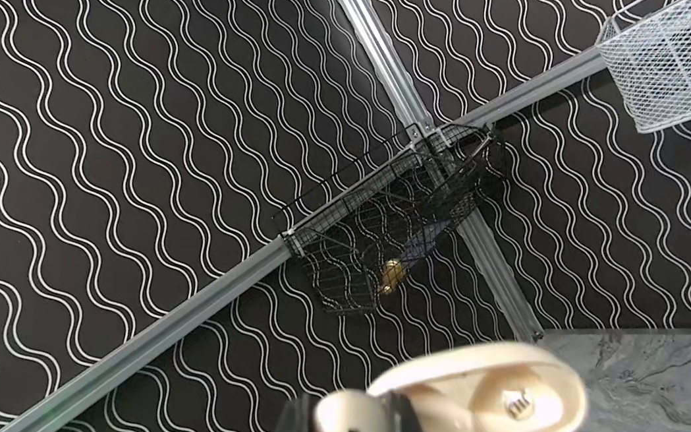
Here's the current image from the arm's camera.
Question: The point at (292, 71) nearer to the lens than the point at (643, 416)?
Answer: no

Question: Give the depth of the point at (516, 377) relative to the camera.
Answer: 11.0 centimetres

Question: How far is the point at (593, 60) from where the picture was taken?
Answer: 56.0 centimetres

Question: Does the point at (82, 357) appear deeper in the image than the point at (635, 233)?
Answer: no

